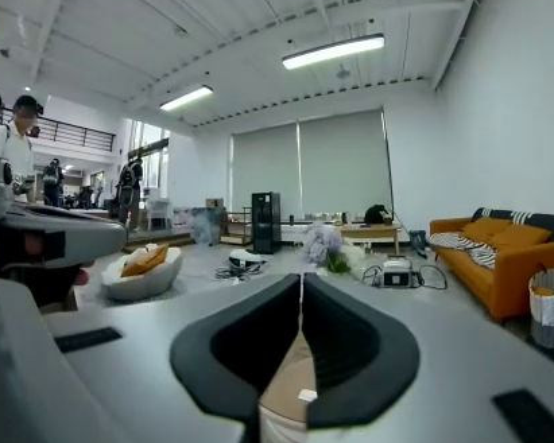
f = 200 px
Would the surface at [289, 80] be farther from the viewpoint than the surface at [243, 97]?
No.
Would the surface at [453, 225] be farther from the viewpoint than the surface at [313, 84]?
No.
Would the surface at [452, 100] be farther from the viewpoint than the surface at [126, 115]?
No.
Are the camera and the surface at [268, 259] separated by more than 1.4 meters?
Yes.
Tell me how far it is between the surface at [126, 115] and the surface at [313, 84]. Report lengths in m. Reply in plain English.
The distance separating the surface at [126, 115] and the surface at [313, 84] is roughly 3.68 meters.
